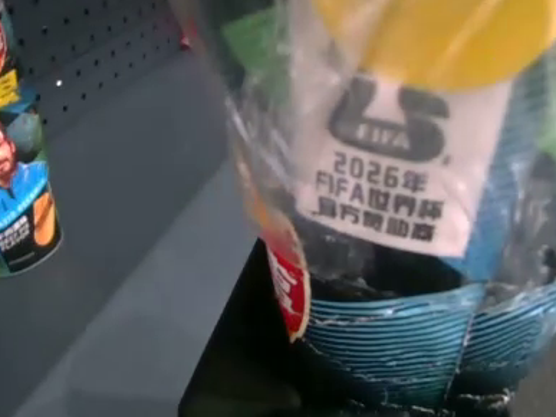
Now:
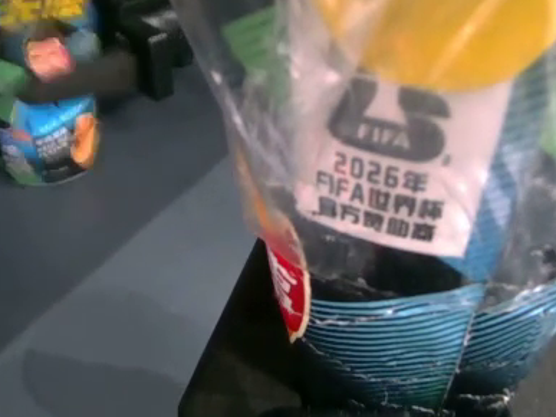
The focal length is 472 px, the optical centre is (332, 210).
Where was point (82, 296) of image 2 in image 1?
[69, 388]
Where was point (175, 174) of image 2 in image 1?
[148, 233]
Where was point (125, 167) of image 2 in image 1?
[96, 236]
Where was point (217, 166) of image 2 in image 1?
[190, 215]
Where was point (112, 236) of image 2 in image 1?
[92, 315]
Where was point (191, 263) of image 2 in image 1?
[176, 329]
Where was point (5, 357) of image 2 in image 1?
out of view
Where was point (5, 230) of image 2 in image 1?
out of view
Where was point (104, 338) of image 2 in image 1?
out of view
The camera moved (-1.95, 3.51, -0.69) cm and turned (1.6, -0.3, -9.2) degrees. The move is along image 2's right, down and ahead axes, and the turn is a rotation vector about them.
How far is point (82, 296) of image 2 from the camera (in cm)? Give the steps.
In image 1: (69, 388)
Lens distortion: small
With the camera's turn undone = (69, 388) rotated by (-1.6, 0.3, 9.2) degrees = (43, 358)
Disparity in y = 358 - 296 = 62 px
Pixels from centre = 358 - 210 = 148 px
Depth = (focal length * move down - pixels from centre * move ahead) / disparity = (472 * 3.51 - 148 * (-0.69)) / 62 = (1656.72 - (-102.12)) / 62 = 1758.84 / 62 = 28.4 cm
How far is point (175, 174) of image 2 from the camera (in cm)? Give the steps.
In image 1: (148, 233)
Lens distortion: small
With the camera's turn undone = (148, 233) rotated by (-1.6, 0.3, 9.2) degrees = (148, 217)
Disparity in y = 217 - 174 = 43 px
Pixels from centre = 217 - 210 = 7 px
Depth = (focal length * move down - pixels from centre * move ahead) / disparity = (472 * 3.51 - 7 * (-0.69)) / 43 = (1656.72 - (-4.83)) / 43 = 1661.55 / 43 = 38.6 cm
